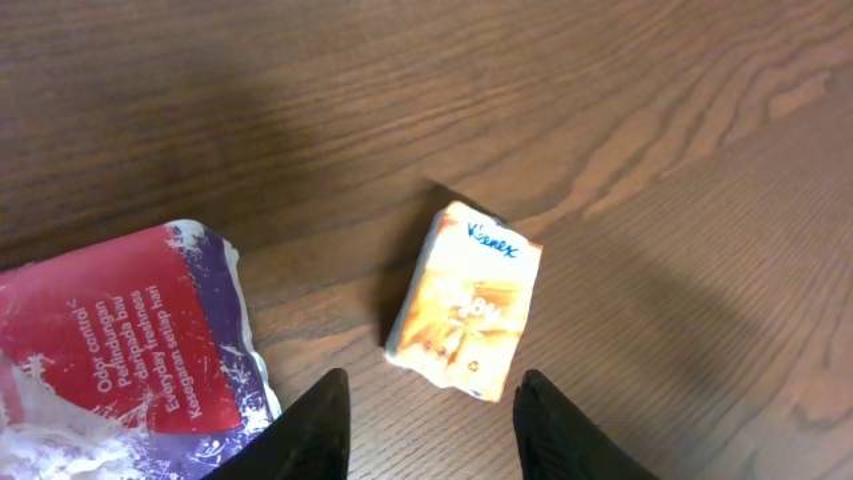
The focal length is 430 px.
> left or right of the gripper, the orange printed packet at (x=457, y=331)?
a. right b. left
a
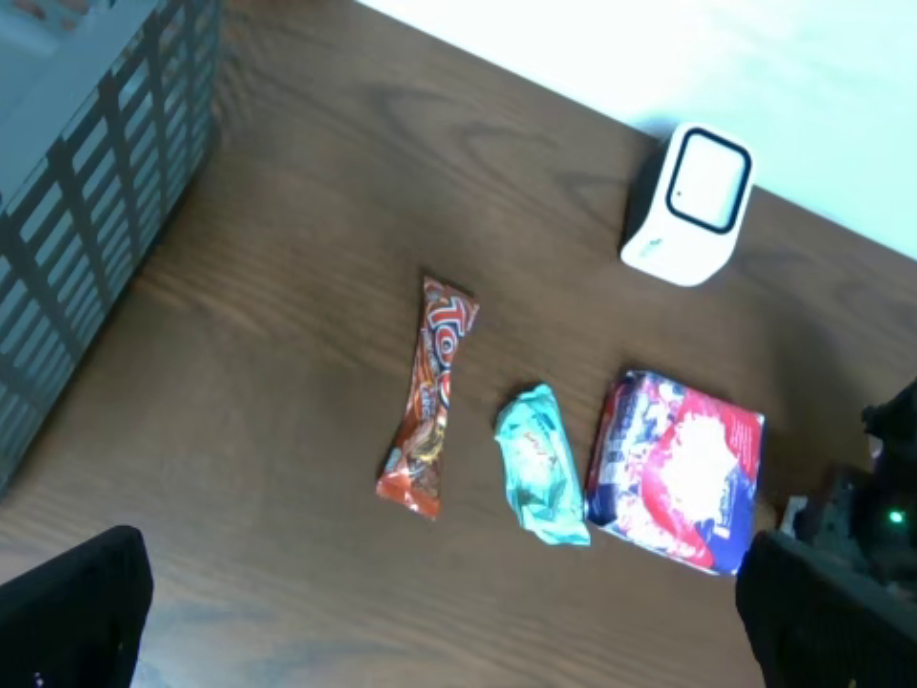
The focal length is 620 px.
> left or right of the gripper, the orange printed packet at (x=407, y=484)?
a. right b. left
b
